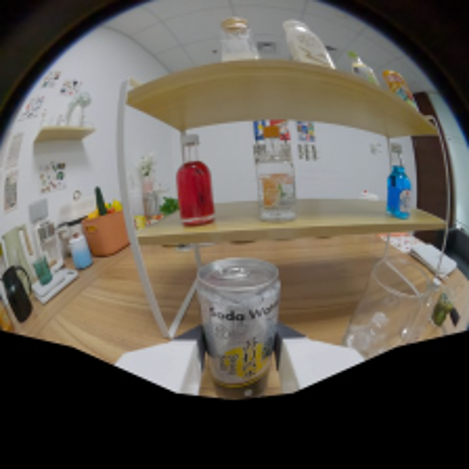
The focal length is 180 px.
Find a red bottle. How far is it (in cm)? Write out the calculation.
Position in the image: (195, 191)
Opposite edges: (175, 181), (211, 176)
Size in pixels = √((211 − 175)² + (181 − 176)²) = 36 px
Actual size ≈ 3.7 cm
Distance from the camera = focal length × actual size ÷ size in pixels = 180 × 3.7 ÷ 36 = 18.5 cm
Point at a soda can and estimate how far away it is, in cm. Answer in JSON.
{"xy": [239, 323], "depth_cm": 9.2}
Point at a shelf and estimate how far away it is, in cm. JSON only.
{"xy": [294, 218], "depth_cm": 17.9}
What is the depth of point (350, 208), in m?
0.225
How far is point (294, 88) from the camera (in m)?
0.156
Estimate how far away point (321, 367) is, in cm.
6.0
